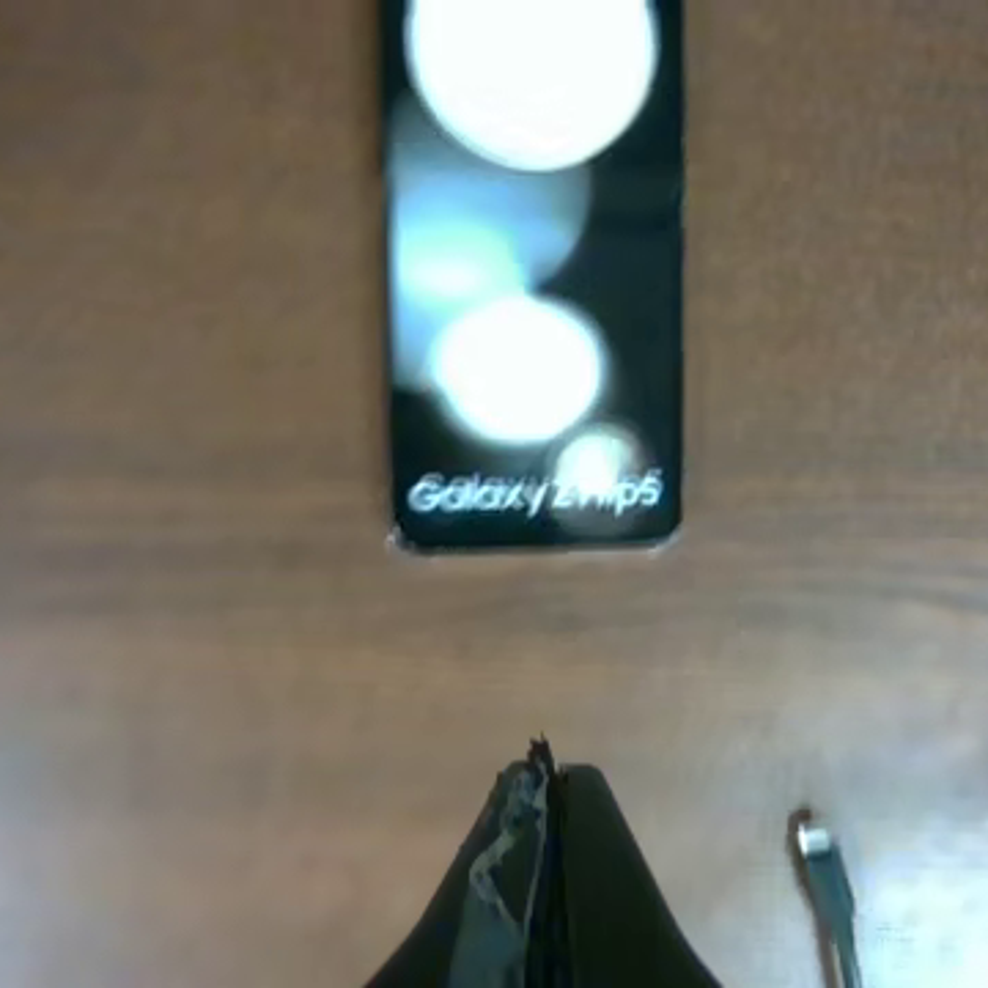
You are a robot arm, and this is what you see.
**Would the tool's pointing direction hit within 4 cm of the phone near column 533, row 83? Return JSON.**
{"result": false}

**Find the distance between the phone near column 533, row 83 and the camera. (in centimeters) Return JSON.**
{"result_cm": 21}

